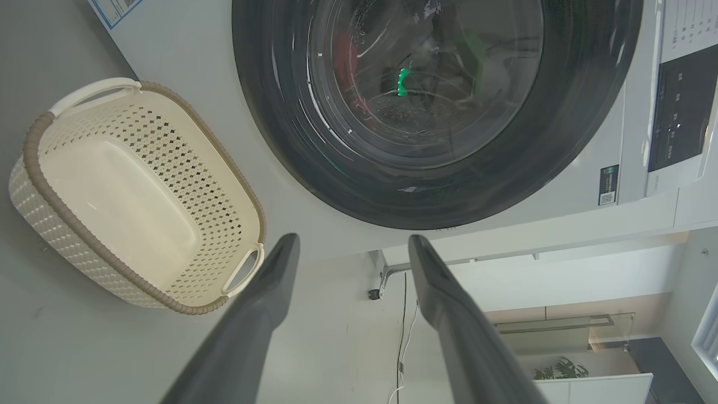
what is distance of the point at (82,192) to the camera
14.2 inches
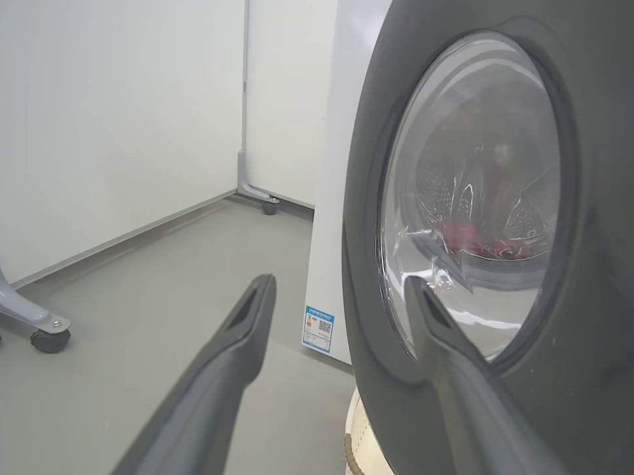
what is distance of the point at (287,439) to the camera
21.6 inches
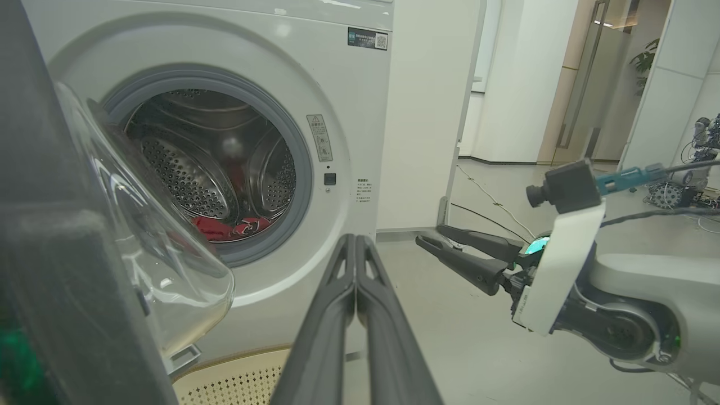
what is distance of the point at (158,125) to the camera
15.1 inches
